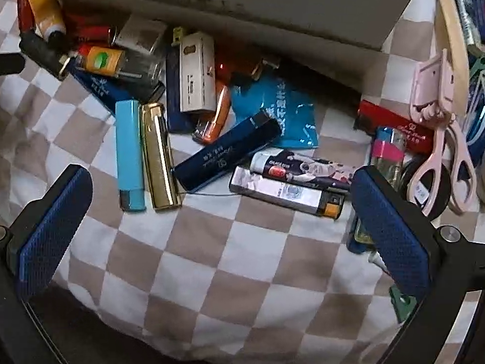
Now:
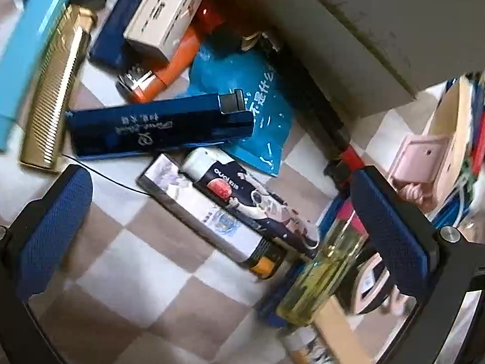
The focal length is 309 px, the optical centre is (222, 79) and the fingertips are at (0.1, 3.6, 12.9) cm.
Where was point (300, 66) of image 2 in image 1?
[300, 66]
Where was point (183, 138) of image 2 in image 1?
[244, 151]
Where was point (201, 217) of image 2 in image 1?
[276, 194]
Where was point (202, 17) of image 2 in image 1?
[221, 72]
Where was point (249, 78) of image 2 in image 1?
[269, 93]
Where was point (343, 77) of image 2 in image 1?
[333, 58]
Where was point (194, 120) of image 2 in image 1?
[243, 139]
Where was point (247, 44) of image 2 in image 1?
[256, 75]
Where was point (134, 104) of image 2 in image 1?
[207, 145]
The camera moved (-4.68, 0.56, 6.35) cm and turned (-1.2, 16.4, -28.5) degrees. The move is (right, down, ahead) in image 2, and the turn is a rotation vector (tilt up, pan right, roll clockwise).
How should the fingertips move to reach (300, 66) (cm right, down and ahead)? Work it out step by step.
Same point in image 1: (300, 66)
Lens distortion: small
Corrected for the turn = (300, 66) rotated by (1.2, -16.4, 28.5) degrees = (212, 77)
Shift in x = 212 − 300 = -88 px
Pixels from centre = 212 − 222 = -10 px
Depth = (focal length × move right − pixels from centre × move ahead) ÷ shift = (309 × (-4.68) − (-10) × 6.35) ÷ (-88) = (-1446.12 − (-63.5)) ÷ (-88) = -1382.62 ÷ (-88) = 15.7 cm
Right of the camera = (x − centre x) × depth ÷ focal length = (300 − 222) × 15.7 ÷ 309 = 4.0 cm
Down from the camera = (y − centre y) × depth ÷ focal length = (66 − 79) × 15.7 ÷ 309 = -0.7 cm
Offset = (right, down, depth) − fingertips = (4.0, -0.7, 15.7) − (0.1, 3.6, 12.9) = (3.9, -4.3, 2.8) cm
Between the fingers? no
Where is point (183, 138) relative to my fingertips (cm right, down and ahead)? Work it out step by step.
Same point in image 1: (244, 151)
Lens distortion: small
Corrected for the turn = (244, 151) rotated by (1.2, -16.4, 28.5) degrees = (121, 127)
Shift in x = 121 − 183 = -62 px
Pixels from centre = 121 − 222 = -101 px
Depth = (focal length × move right − pixels from centre × move ahead) ÷ shift = (309 × (-4.68) − (-101) × 6.35) ÷ (-62) = (-1446.12 − (-641.35)) ÷ (-62) = -804.77 ÷ (-62) = 13.0 cm
Right of the camera = (x − centre x) × depth ÷ focal length = (183 − 222) × 13.0 ÷ 309 = -1.6 cm
Down from the camera = (y − centre y) × depth ÷ focal length = (138 − 79) × 13.0 ÷ 309 = 2.5 cm
Offset = (right, down, depth) − fingertips = (-1.6, 2.5, 13.0) − (0.1, 3.6, 12.9) = (-1.7, -1.1, 0.1) cm
Between the fingers? maybe
